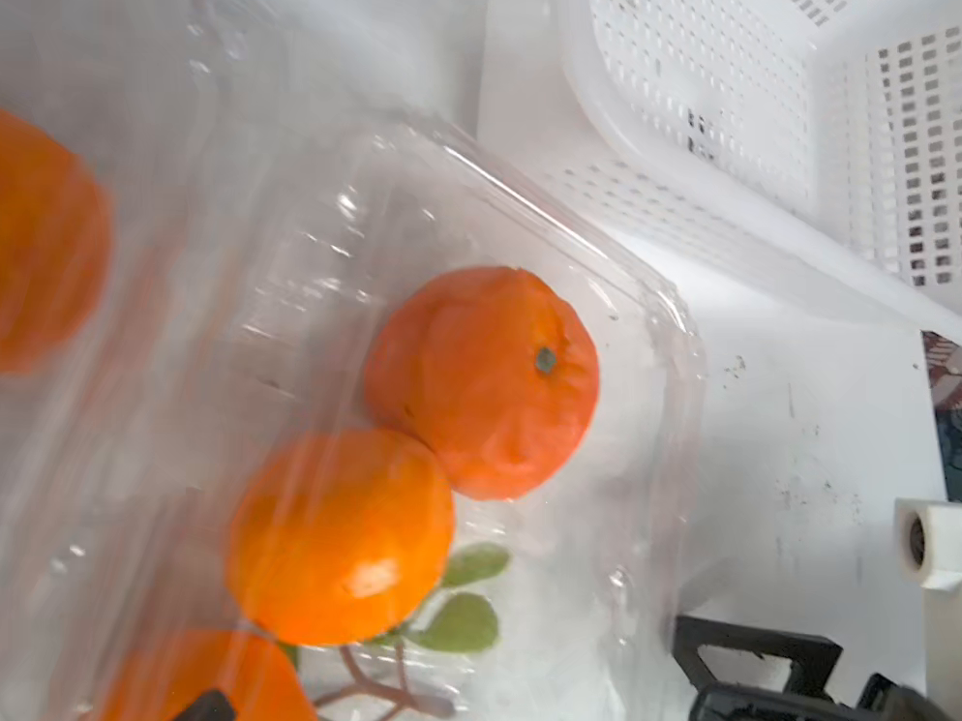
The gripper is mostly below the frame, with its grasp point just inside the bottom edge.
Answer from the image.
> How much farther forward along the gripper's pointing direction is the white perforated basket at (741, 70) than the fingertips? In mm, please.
387 mm
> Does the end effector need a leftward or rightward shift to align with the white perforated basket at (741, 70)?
right
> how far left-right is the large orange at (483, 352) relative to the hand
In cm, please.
2.2 cm to the left
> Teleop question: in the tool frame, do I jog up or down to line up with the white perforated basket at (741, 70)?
up
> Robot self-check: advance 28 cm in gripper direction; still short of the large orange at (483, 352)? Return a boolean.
false
